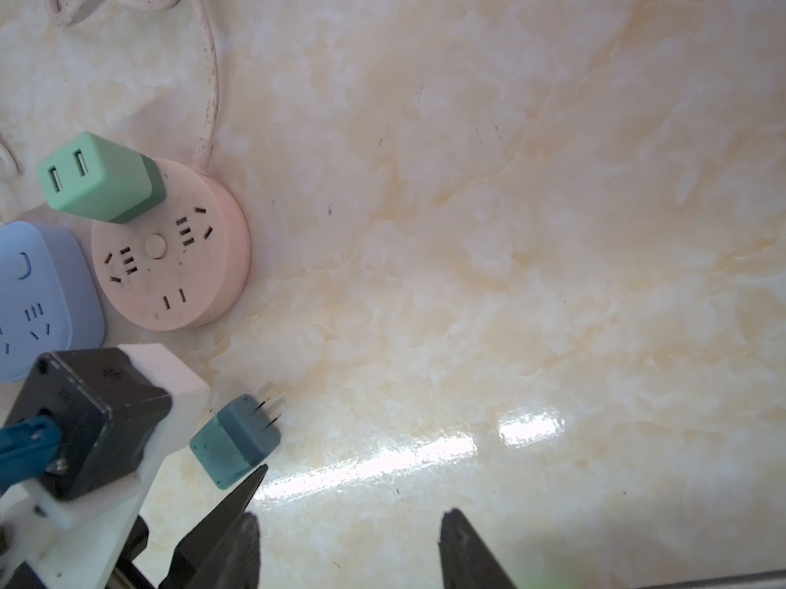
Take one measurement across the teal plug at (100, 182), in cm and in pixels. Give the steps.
Actual span ≈ 4.2 cm
Opposite edges: (92, 218), (111, 142)
Span in pixels = √((111 - 92)² + (218 - 142)²) = 78 px
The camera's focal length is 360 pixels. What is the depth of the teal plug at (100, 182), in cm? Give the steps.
Depth = focal length · actual span / span in pixels = 360 · 4.2 / 78 = 19.4 cm
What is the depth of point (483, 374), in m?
0.22
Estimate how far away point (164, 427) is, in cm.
12.3
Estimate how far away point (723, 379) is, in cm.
19.4
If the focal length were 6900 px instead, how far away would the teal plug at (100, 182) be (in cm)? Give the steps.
Depth = focal length · actual span / span in pixels = 6900 · 4.2 / 78 = 371.5 cm
